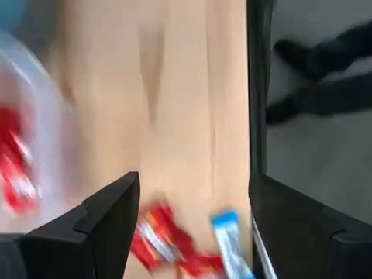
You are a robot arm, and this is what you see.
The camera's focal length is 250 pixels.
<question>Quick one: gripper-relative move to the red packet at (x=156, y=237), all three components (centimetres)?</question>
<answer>3.3 cm left, 16.8 cm down, 16.1 cm forward</answer>
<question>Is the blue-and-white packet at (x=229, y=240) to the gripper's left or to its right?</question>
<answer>Right</answer>
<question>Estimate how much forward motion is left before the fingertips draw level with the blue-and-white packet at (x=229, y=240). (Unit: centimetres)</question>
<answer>16.3 cm</answer>
